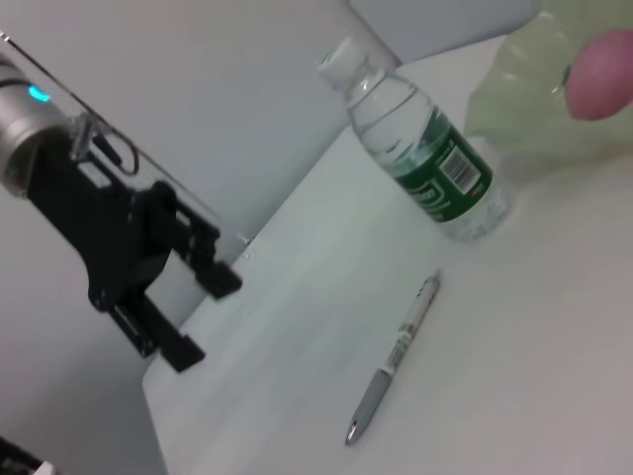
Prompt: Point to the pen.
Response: (396, 354)

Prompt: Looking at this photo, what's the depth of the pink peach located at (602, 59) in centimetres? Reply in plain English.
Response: The depth at the pink peach located at (602, 59) is 39.5cm.

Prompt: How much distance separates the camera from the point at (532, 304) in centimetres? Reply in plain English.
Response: The z-distance from the camera to the point at (532, 304) is 37.6cm.

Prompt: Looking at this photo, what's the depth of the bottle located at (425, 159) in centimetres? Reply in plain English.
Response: The z-distance from the camera to the bottle located at (425, 159) is 42.8cm.

